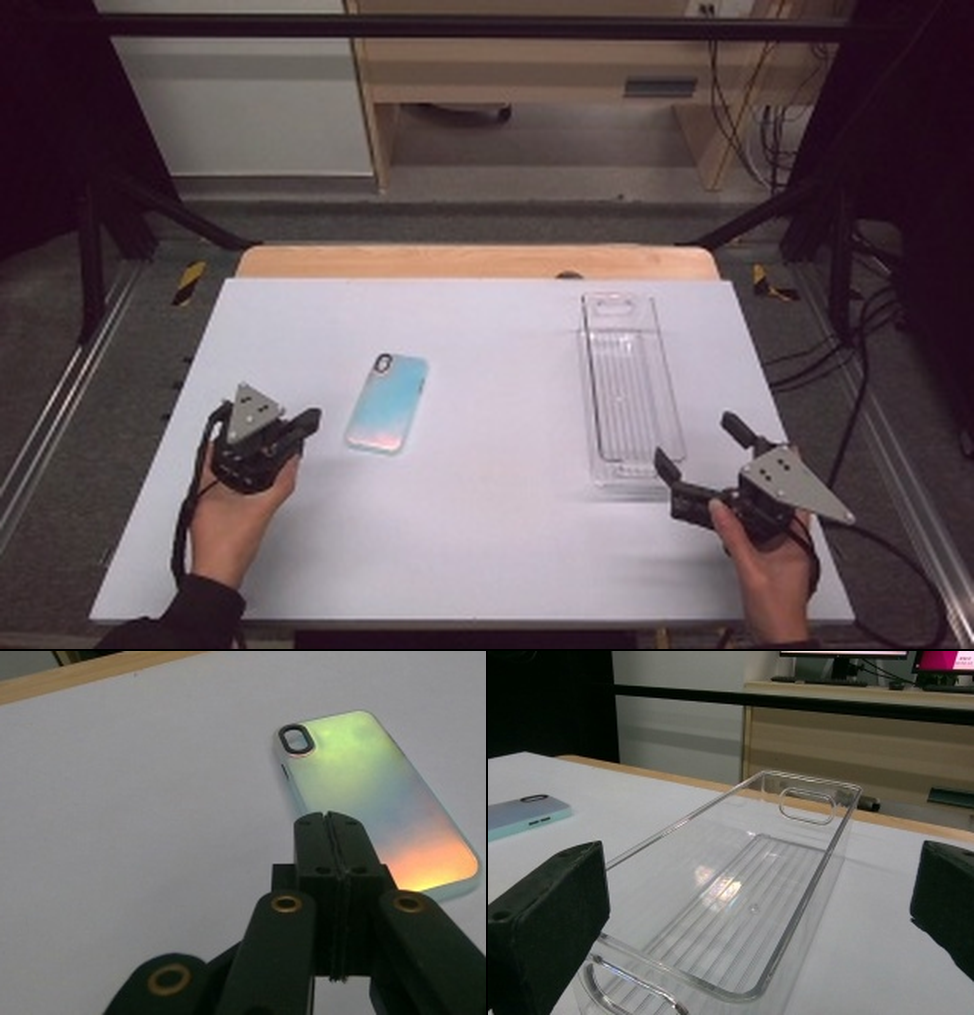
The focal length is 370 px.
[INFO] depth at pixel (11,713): 32.2cm.
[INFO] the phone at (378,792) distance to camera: 21.8cm.
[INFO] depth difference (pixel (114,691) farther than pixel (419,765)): 10.0cm.
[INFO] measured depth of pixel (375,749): 24.1cm.
